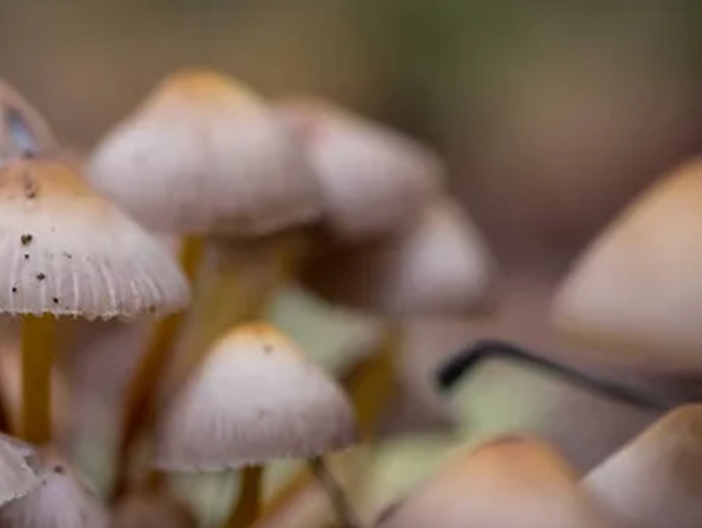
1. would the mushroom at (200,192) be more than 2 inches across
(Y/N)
N
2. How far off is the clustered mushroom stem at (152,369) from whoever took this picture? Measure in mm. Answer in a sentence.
From where the picture was taken, the clustered mushroom stem at (152,369) is about 210 millimetres away.
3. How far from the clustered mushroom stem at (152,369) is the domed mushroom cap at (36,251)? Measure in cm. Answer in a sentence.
Measured point to point, the domed mushroom cap at (36,251) and the clustered mushroom stem at (152,369) are 3.4 centimetres apart.
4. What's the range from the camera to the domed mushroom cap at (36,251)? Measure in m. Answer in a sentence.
The domed mushroom cap at (36,251) lies at roughly 0.179 metres from the camera.
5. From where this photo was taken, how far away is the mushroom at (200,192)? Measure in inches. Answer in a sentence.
The depth of the mushroom at (200,192) is 7.7 inches.
